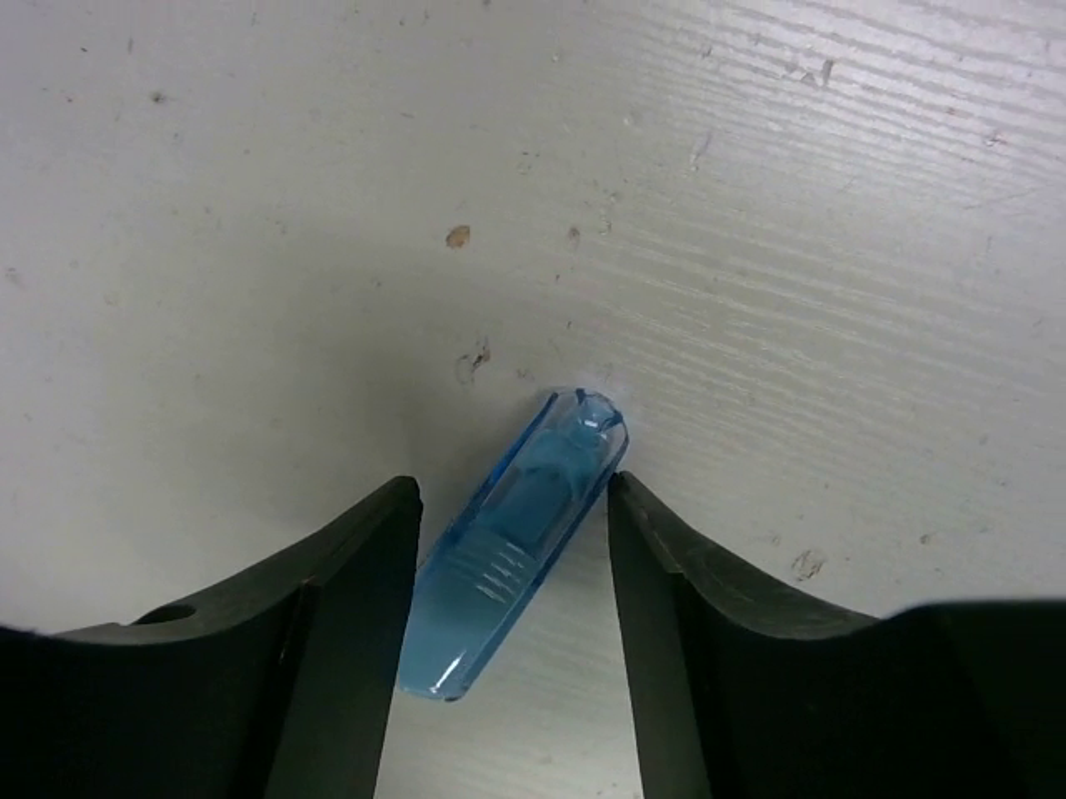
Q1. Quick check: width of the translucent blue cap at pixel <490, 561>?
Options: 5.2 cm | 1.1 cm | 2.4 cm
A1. 2.4 cm

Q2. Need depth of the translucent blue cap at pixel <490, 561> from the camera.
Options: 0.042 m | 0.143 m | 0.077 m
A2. 0.143 m

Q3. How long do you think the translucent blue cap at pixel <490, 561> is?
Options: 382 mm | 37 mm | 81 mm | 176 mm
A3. 81 mm

